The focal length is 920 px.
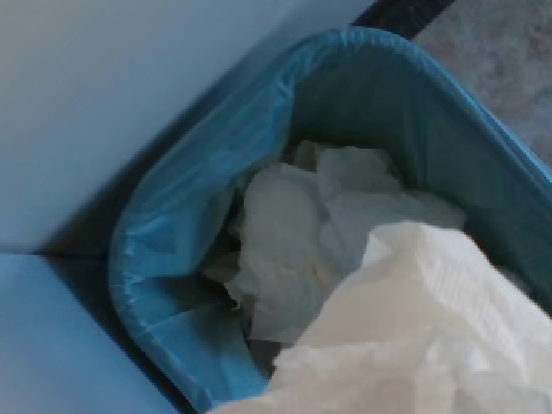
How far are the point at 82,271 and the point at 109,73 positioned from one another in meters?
0.254

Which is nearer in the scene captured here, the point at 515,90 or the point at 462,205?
the point at 462,205

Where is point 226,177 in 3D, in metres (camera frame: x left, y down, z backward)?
(0.034, -0.020, -0.633)

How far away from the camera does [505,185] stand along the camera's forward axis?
2.094 ft

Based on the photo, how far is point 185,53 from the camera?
20.26 inches

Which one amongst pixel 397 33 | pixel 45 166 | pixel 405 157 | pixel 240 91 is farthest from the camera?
pixel 397 33

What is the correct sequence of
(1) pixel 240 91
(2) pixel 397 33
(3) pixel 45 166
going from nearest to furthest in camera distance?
(3) pixel 45 166 < (1) pixel 240 91 < (2) pixel 397 33

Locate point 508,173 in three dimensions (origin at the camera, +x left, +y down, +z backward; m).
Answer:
(-0.152, -0.022, -0.618)

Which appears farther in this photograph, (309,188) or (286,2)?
(309,188)

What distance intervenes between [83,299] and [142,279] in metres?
0.044

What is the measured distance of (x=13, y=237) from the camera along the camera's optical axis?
0.548m

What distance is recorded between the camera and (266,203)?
77.8 cm

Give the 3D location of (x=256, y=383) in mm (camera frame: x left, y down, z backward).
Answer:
(14, 129, -667)

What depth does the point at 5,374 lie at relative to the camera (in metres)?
0.418

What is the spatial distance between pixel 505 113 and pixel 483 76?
0.151ft

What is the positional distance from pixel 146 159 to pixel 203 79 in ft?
0.288

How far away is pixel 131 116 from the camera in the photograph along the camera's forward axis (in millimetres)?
537

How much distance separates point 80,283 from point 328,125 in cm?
25.1

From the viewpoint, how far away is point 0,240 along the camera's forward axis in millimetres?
536

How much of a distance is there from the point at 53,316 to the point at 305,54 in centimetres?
23.2

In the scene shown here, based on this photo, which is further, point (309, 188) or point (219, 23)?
point (309, 188)

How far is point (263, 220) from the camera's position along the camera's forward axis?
0.780 meters

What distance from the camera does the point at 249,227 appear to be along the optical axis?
78.3cm
